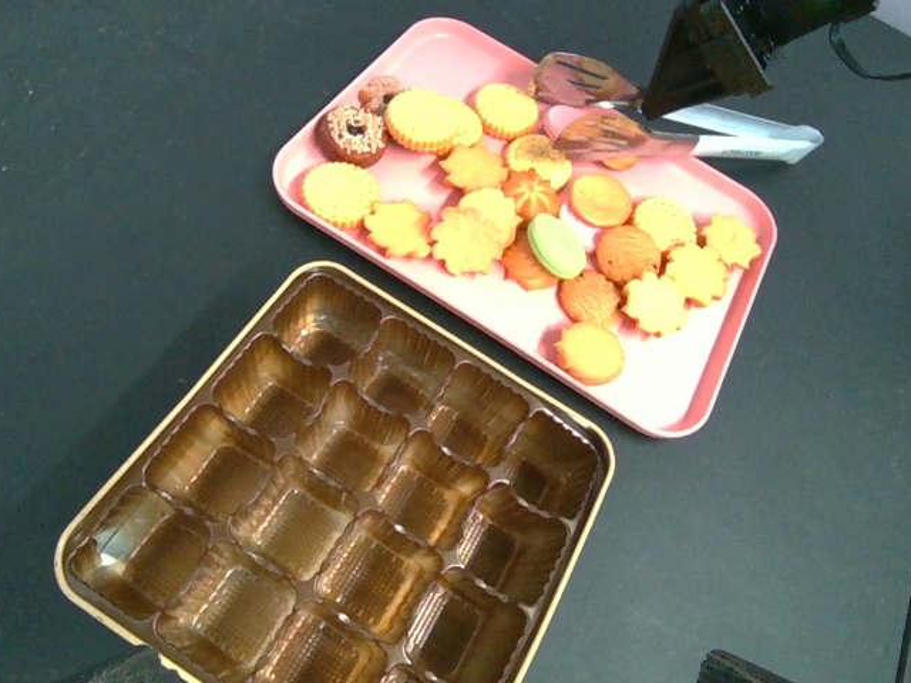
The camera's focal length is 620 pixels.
Operator: how wide would u say the green cookie is
(Unit: inches)
Robot: 1.7
Operator: how far between the pink tray at x=444, y=57 and the green cookie at x=557, y=248
(Unit: inches)
Robot: 7.5
